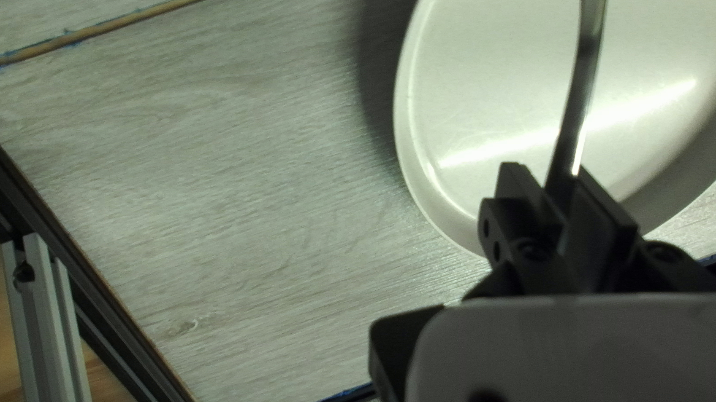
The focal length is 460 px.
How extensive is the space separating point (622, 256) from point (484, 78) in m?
0.164

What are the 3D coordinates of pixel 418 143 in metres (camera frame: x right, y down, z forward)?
(0.035, -0.034, 0.267)

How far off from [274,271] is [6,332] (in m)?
0.163

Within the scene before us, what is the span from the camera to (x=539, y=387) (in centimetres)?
6.7

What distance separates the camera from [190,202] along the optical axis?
262mm

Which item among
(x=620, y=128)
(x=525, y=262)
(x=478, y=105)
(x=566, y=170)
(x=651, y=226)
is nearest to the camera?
(x=525, y=262)

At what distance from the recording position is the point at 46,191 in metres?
0.243

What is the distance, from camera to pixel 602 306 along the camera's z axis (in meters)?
0.080

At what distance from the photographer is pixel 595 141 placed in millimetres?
298

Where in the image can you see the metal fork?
(586, 64)

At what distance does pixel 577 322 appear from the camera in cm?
7.7

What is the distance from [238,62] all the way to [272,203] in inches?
3.31

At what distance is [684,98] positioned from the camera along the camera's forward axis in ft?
0.969

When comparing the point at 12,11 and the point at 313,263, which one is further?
the point at 313,263

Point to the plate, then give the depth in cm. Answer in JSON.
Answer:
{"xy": [497, 98], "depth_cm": 26.7}

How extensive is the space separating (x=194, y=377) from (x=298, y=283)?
0.356 feet

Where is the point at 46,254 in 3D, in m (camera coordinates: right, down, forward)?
(-0.159, 0.027, 0.232)

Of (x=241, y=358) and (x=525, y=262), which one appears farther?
(x=241, y=358)

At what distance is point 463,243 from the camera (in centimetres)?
29.0
